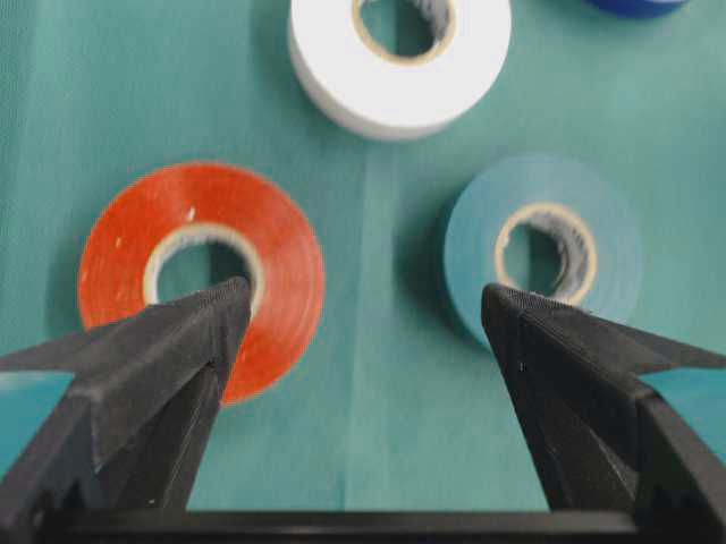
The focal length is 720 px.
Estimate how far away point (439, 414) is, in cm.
25.3
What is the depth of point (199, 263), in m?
0.242
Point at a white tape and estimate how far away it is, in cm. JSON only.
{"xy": [381, 95], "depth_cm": 24.1}
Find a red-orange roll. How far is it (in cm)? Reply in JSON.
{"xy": [179, 206], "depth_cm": 22.5}
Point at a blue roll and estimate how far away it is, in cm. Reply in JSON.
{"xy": [550, 193], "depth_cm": 24.9}
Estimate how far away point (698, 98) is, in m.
0.286
